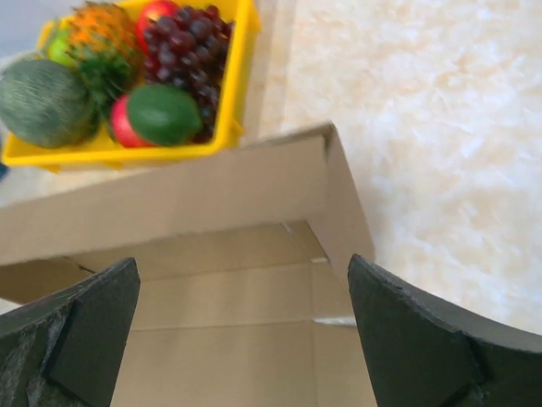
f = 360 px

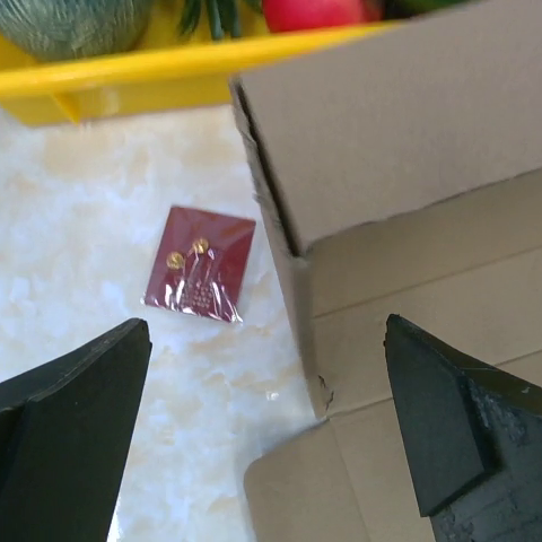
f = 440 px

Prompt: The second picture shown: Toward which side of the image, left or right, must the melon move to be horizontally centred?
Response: right

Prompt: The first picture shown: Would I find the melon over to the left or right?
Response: left

